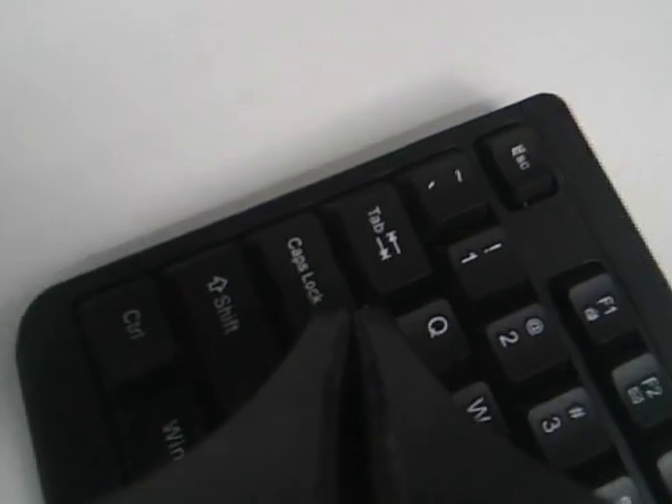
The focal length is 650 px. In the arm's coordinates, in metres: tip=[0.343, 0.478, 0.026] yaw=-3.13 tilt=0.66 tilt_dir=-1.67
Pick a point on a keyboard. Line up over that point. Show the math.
Keyboard: pixel (490, 233)
Spot straight below the gripper: (331, 395)
Offset right in the image ≈ 0.033 m
Offset up in the image ≈ 0.036 m
Image right, in the arm's axes = (cos(yaw), sin(yaw)) = (cos(-3.13), sin(-3.13)) = (-1.000, -0.012)
Image up, in the arm's axes = (-sin(yaw), cos(yaw)) = (0.012, -1.000)
Move = offset right · image right + offset up · image up = 0.033 · (-1.000, -0.012) + 0.036 · (0.012, -1.000) = (-0.033, -0.036) m
Goal = tip + move = (0.343, 0.478) + (-0.033, -0.036) = (0.310, 0.442) m
Length of the move = √((-0.033)² + (-0.036)²) = 0.049 m
Already lined up (within 0.02 m)? 0.049 ≥ 0.02, so no
